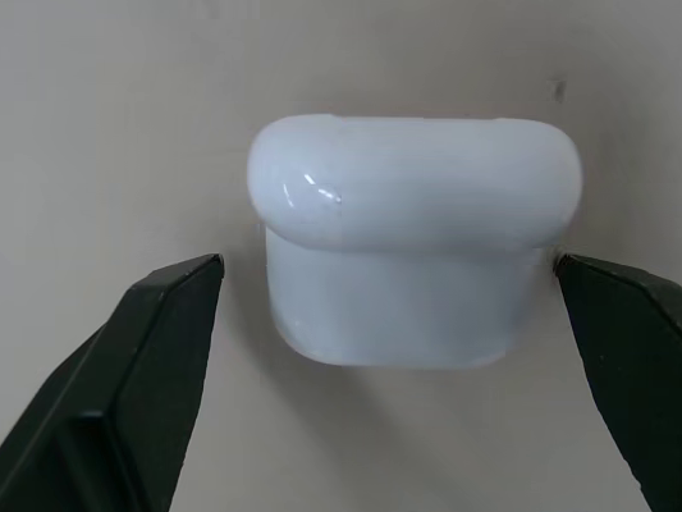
depth from camera for the surface at (381, 282)
(Unit: inches) Just the number.
3
Can you see the white case? True or false?
True.
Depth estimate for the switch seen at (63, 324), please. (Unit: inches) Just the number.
Not found.
How far apart are the surface at (90, 361) and the surface at (621, 278) in real space, point to point in inches? Just the number.
3
